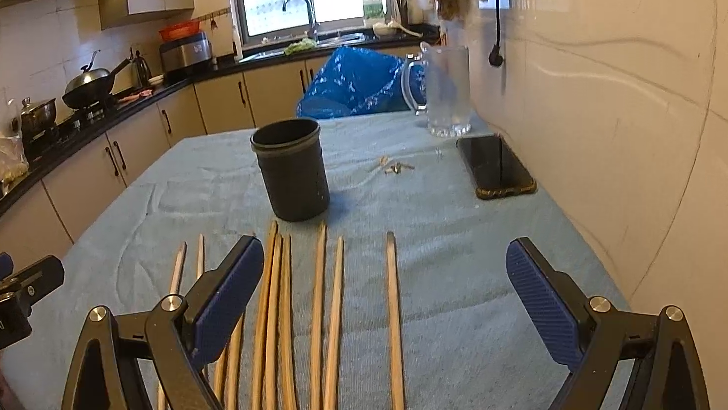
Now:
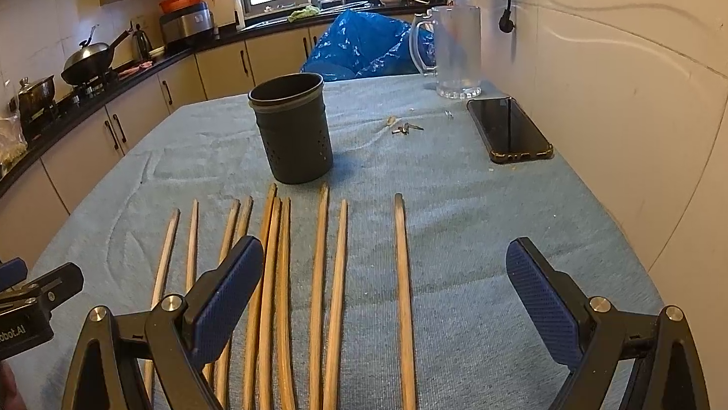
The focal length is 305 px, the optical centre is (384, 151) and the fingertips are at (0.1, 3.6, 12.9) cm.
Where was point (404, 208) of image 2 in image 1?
[395, 244]
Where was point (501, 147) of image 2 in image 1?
[488, 183]
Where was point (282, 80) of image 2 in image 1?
[281, 124]
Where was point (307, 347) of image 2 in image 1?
[308, 368]
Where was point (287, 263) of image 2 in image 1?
[289, 294]
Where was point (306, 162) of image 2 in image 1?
[304, 201]
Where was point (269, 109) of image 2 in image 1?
[270, 154]
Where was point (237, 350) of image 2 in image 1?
[245, 372]
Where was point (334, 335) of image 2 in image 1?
[332, 357]
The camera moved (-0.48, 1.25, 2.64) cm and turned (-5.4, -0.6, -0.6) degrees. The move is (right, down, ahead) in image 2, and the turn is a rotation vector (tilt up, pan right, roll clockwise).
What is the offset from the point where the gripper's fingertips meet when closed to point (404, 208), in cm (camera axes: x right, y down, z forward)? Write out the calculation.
Same point in image 1: (395, 244)
Lens distortion: small
Corrected for the turn = (395, 244) rotated by (5.4, 0.6, 0.6) degrees = (397, 214)
Disparity in x = 397 − 404 = -7 px, too small to triangulate
Depth ≈ 27.7 cm
Right of the camera = (x − centre x) × depth / focal length = (404 − 384) × 27.7 / 305 = 1.8 cm
Down from the camera = (y − centre y) × depth / focal length = (208 − 151) × 27.7 / 305 = 5.2 cm
From the fingertips = (right, down, depth) − fingertips = (1.8, 5.2, 27.7) − (0.1, 3.6, 12.9) = (1.7, 1.6, 14.8) cm
Between the fingers? no
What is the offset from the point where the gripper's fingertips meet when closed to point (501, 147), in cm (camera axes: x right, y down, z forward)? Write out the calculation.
Same point in image 1: (488, 183)
Lens distortion: too large to triangulate
Depth ≈ 33.3 cm
Right of the camera ≈ 13.4 cm
Down from the camera ≈ -0.4 cm
From the fingertips = (right, down, depth) − fingertips = (13.4, -0.4, 33.3) − (0.1, 3.6, 12.9) = (13.3, -4.0, 20.4) cm
Between the fingers? no
